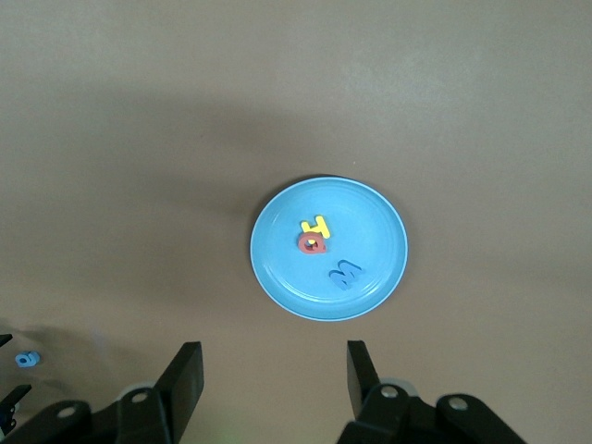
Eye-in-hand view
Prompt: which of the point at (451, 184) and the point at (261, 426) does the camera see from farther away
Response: the point at (261, 426)

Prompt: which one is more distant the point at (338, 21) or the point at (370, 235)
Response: the point at (370, 235)

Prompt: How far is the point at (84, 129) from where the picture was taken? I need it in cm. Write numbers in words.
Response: forty-four centimetres

